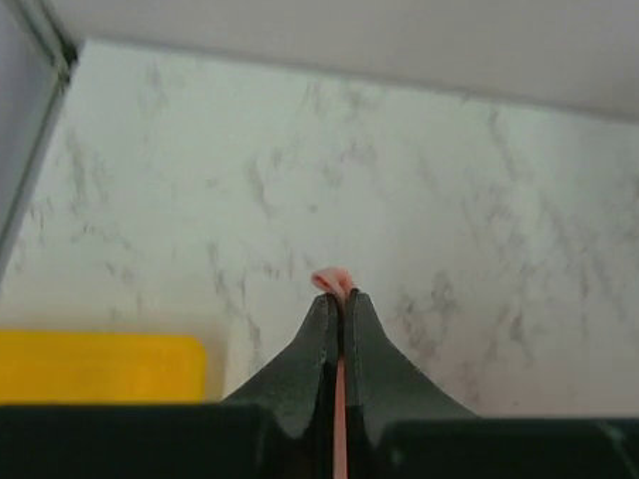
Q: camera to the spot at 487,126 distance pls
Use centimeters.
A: The depth is 63.2 cm.
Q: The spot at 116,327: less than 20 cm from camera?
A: no
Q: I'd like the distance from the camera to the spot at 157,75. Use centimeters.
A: 63.6 cm, roughly.
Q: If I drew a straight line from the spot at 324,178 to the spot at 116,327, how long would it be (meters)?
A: That's roughly 0.257 m.
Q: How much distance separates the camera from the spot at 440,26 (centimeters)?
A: 55.1 cm or so.
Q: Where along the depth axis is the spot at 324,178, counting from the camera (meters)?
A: Somewhere near 0.601 m.
